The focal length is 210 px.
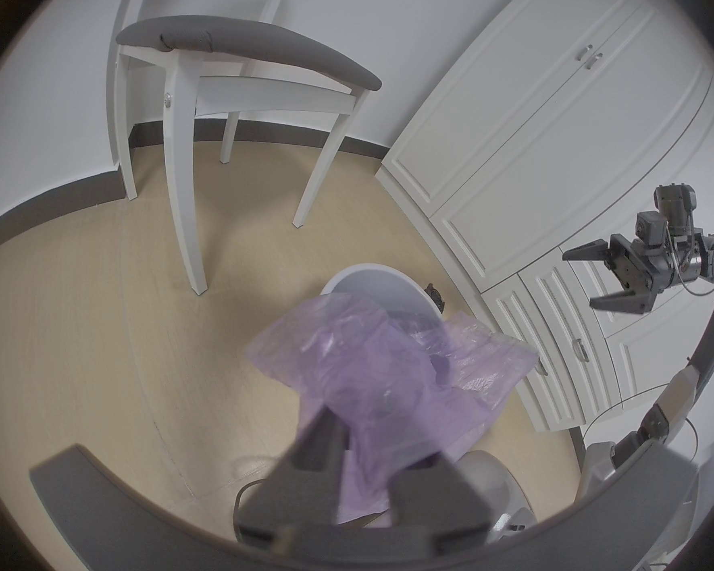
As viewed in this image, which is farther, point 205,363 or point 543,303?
point 543,303

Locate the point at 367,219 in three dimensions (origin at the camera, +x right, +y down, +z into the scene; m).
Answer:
(0.039, -0.259, 0.800)

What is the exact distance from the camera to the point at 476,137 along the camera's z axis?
624mm

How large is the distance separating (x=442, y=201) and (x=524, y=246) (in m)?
0.38

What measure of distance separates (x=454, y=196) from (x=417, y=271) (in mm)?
356

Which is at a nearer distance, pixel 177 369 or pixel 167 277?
pixel 177 369

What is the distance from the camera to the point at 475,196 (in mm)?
711

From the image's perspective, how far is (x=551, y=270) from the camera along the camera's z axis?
568mm

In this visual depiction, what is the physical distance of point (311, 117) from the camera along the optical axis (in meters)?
0.75

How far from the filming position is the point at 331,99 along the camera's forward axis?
268 millimetres

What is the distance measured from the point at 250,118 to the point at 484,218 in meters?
1.00

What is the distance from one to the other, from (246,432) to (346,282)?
1.072 ft

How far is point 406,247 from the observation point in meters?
0.84

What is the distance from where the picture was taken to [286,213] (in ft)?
2.00

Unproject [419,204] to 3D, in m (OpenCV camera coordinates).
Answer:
(0.289, -0.370, 0.899)

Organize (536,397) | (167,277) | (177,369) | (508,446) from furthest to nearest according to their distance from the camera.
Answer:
(536,397) → (508,446) → (167,277) → (177,369)

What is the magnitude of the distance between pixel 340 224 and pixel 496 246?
60.0 cm

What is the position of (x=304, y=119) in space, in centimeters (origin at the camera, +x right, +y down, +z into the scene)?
(-23.2, -72.7, 74.8)

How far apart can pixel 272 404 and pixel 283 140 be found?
3.249ft

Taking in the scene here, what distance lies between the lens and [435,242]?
0.91m

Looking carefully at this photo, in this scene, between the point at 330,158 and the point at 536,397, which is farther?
the point at 536,397

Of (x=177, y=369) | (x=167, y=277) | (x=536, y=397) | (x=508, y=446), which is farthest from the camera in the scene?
(x=536, y=397)

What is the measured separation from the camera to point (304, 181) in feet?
2.42
